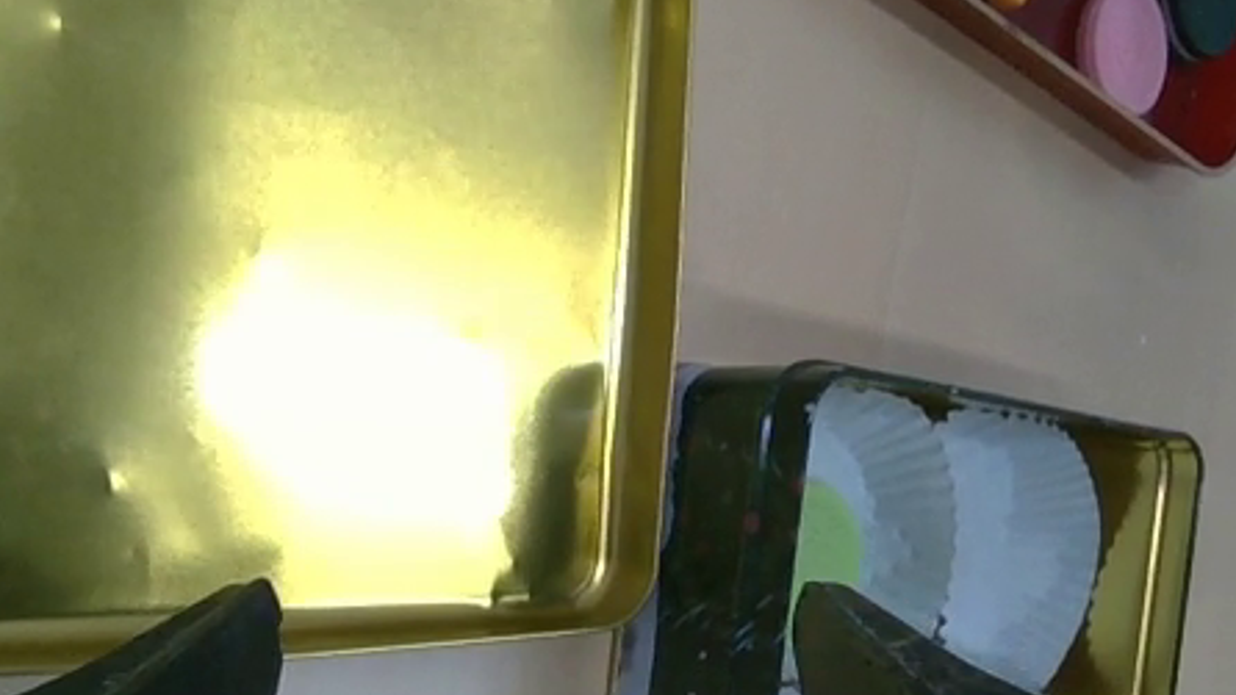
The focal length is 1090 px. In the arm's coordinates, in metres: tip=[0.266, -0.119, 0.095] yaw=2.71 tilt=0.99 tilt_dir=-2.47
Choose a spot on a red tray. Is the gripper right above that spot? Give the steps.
Red tray: pixel (1195, 125)
Going straight down, the gripper lands at: (313, 551)
Offset right in the picture ~ 0.326 m
Offset up in the picture ~ 0.133 m
Picture right, in the arm's axes = (cos(yaw), sin(yaw)) = (cos(2.71), sin(2.71)) = (-0.908, 0.418)
Picture up, in the arm's axes = (-sin(yaw), cos(yaw)) = (-0.418, -0.908)
Move = offset right * picture right + offset up * picture up = 0.326 * (-0.908, 0.418) + 0.133 * (-0.418, -0.908) = (-0.352, 0.016) m
Goal = tip + move = (0.266, -0.119) + (-0.352, 0.016) = (-0.086, -0.103) m
Distance to move = sqrt((-0.352)**2 + 0.016**2) = 0.352 m
Lined up (within 0.02 m)? 0.352 >= 0.02, so no
